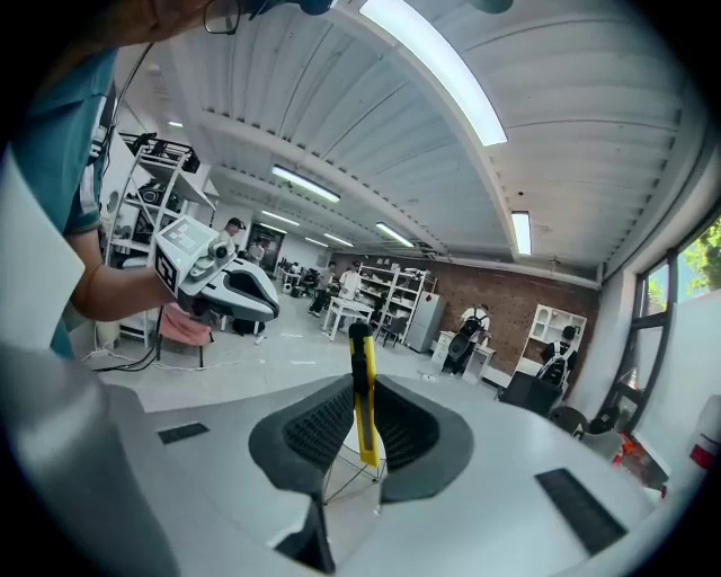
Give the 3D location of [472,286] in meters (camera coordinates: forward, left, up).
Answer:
(4.388, -3.266, 0.163)

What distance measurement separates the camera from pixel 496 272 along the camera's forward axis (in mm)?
3903

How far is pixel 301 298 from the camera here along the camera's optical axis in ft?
23.352

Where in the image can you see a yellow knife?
[362,394]

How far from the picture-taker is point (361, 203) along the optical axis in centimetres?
407.6

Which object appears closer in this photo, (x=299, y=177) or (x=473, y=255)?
(x=299, y=177)

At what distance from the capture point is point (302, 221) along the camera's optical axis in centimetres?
628.6

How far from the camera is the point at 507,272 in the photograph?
3.651 metres

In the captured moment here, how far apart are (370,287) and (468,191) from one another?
189.99 inches

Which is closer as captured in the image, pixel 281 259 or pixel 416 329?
pixel 416 329

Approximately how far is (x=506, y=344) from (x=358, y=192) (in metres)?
4.914

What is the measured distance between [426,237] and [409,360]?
10.876ft

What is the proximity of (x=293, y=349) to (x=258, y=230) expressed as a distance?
18.784 feet

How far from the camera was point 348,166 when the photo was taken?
2.618 m

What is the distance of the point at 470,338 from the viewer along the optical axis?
3.189 meters

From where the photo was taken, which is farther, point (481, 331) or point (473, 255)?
point (473, 255)

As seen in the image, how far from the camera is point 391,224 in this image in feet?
15.818

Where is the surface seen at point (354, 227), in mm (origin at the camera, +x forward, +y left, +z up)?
(5822, 179, 2325)
